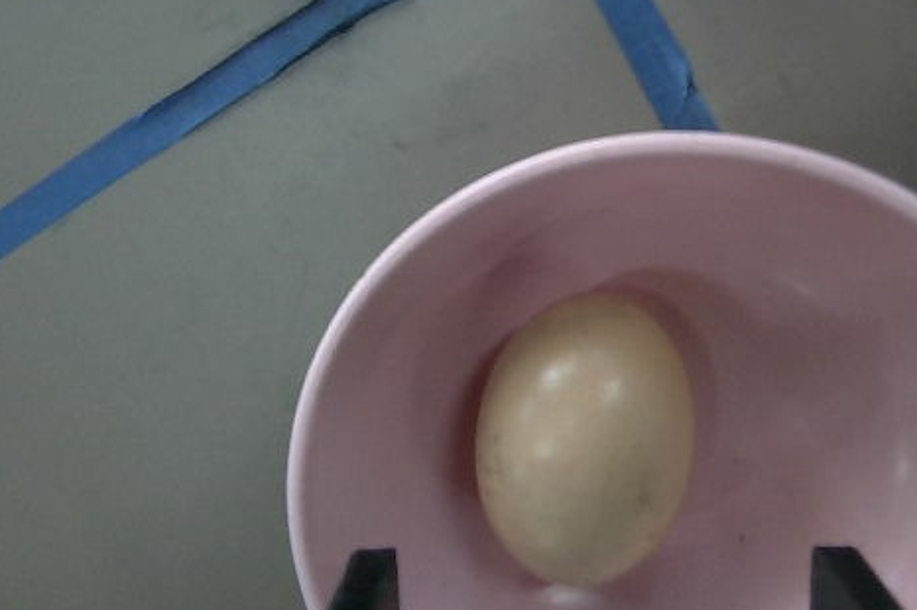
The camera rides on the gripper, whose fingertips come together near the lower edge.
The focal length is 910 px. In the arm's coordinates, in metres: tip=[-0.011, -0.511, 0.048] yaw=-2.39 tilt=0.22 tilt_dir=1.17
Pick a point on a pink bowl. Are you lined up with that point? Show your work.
Pink bowl: at (904, 408)
Going straight down, the gripper lands at: (609, 556)
Gap right in the image ~ 0.054 m
Gap up in the image ~ 0.027 m
Image right, in the arm's axes = (cos(yaw), sin(yaw)) = (cos(-2.39), sin(-2.39)) = (-0.731, -0.683)
Image up, in the arm's axes = (-sin(yaw), cos(yaw)) = (0.683, -0.731)
Move = gap right * image right + gap up * image up = 0.054 * (-0.731, -0.683) + 0.027 * (0.683, -0.731) = (-0.021, -0.057) m
Target = tip + move = (-0.011, -0.511) + (-0.021, -0.057) = (-0.032, -0.568) m
Length of the move = sqrt((-0.021)**2 + (-0.057)**2) = 0.061 m
Lined up (within 0.02 m)? 0.061 >= 0.02, so no
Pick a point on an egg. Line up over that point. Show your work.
Egg: at (585, 418)
Going straight down, the gripper lands at: (609, 556)
Gap right in the image ~ -0.005 m
Gap up in the image ~ 0.027 m
Image right, in the arm's axes = (cos(yaw), sin(yaw)) = (cos(-2.39), sin(-2.39)) = (-0.731, -0.683)
Image up, in the arm's axes = (-sin(yaw), cos(yaw)) = (0.683, -0.731)
Move = gap right * image right + gap up * image up = -0.005 * (-0.731, -0.683) + 0.027 * (0.683, -0.731) = (0.022, -0.016) m
Target = tip + move = (-0.011, -0.511) + (0.022, -0.016) = (0.011, -0.527) m
Length of the move = sqrt(0.022**2 + (-0.016)**2) = 0.027 m
Lined up before moving (within 0.02 m)? 0.027 >= 0.02, so no
